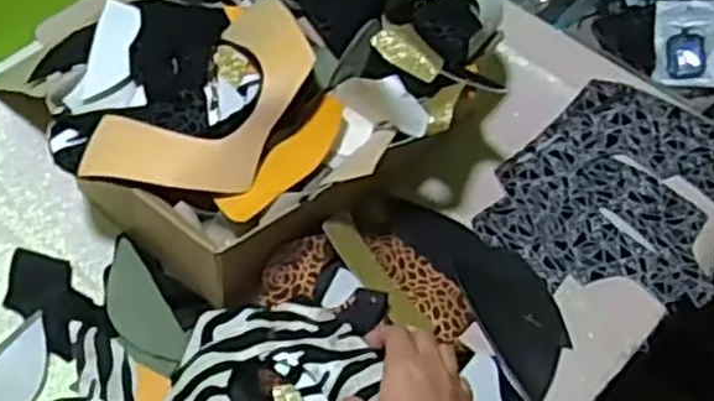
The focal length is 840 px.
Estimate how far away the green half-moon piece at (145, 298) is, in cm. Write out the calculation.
Edge pixels: (115, 243), (180, 360)
True span: about 10.3 cm
Span in the image = sqrt((180 - 115)^2 + (360 - 243)^2) = 134 px
Distance from the camera = focal length * true span / span in the image = 840 * 10.3 / 134 = 64.6 cm
